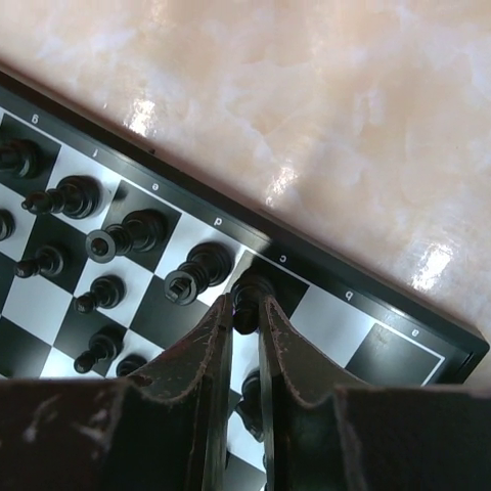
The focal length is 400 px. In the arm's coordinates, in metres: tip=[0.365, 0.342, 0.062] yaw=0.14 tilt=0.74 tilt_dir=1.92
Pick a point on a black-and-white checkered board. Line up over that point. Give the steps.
Black-and-white checkered board: at (313, 276)
Where the gripper would land: (246, 303)
Error right in the picture ~ 0.024 m
Error up in the picture ~ 0.006 m
Picture right, in the arm's axes = (cos(yaw), sin(yaw)) = (cos(0.14), sin(0.14)) = (0.990, 0.140)
Picture up, in the arm's axes = (-sin(yaw), cos(yaw)) = (-0.140, 0.990)
Move = error right * picture right + error up * picture up = 0.024 * (0.990, 0.140) + 0.006 * (-0.140, 0.990) = (0.023, 0.009) m
Target = tip + move = (0.365, 0.342) + (0.023, 0.009) = (0.388, 0.351) m
Length of the move = sqrt(0.023**2 + 0.009**2) = 0.025 m
Already lined up (within 0.02 m)? 0.025 >= 0.02, so no
